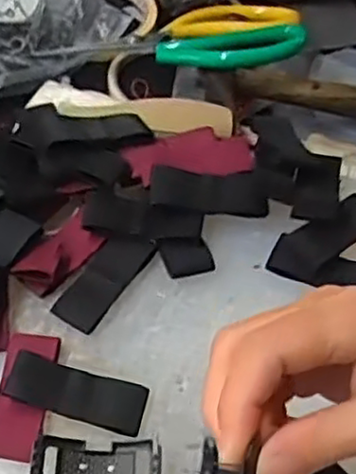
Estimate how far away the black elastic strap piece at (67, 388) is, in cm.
33.6
